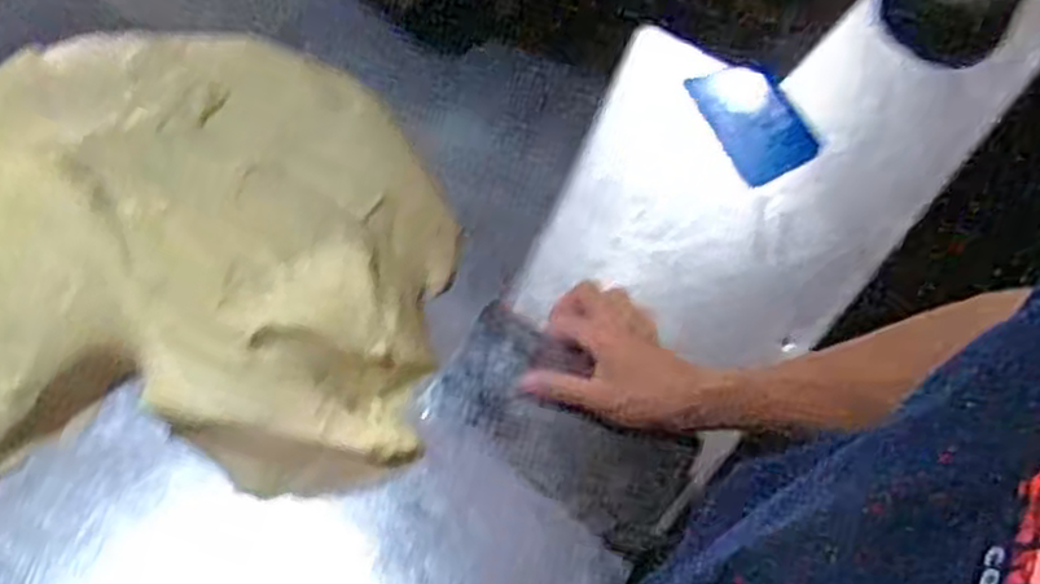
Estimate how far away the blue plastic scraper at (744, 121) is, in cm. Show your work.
Endpoints: (717, 67), (786, 178)
True span ≈ 12.1 cm
Span in pixels = √((786 - 717)² + (178 - 67)²) = 131 px
Focal length ≈ 920 px
Depth = focal length × true span / span in pixels = 920 × 12.1 / 131 = 85.0 cm
